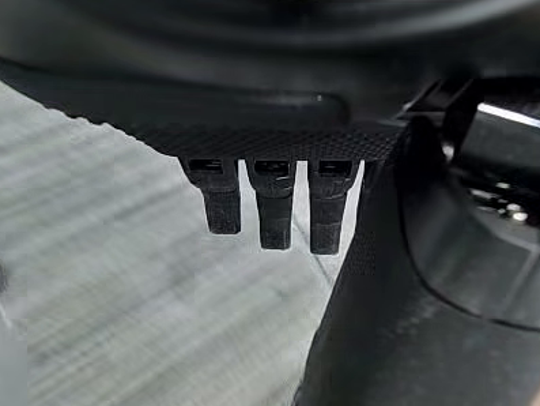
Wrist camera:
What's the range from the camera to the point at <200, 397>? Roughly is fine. ~58 centimetres.
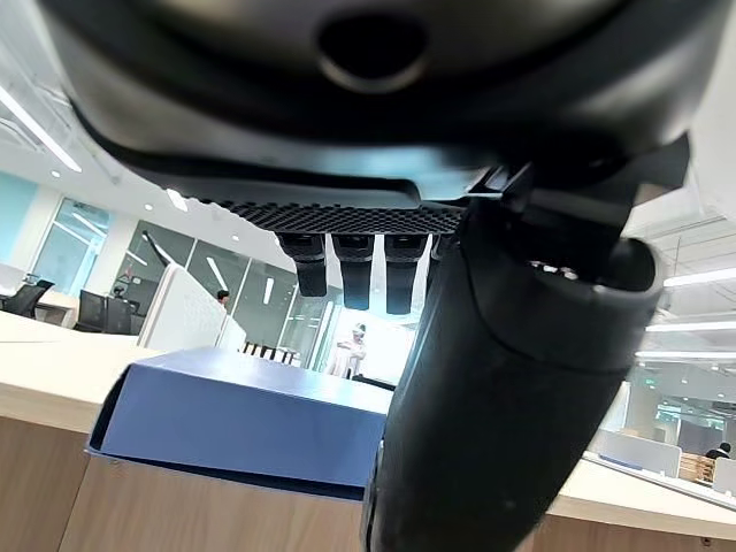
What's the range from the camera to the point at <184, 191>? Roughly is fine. ~7 centimetres.
